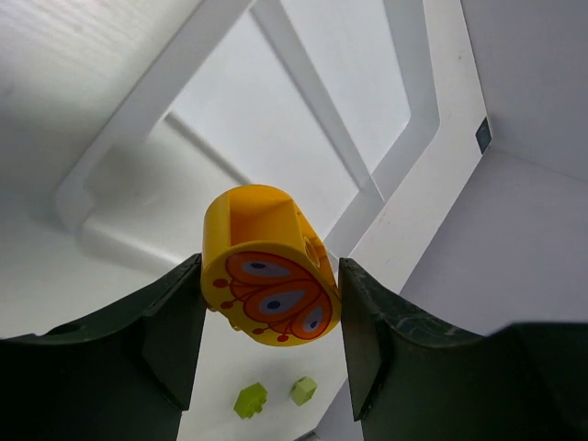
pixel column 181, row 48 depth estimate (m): 0.18
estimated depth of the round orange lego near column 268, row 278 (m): 0.12
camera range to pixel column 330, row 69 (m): 0.28
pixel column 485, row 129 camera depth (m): 0.62
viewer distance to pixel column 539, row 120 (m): 0.52
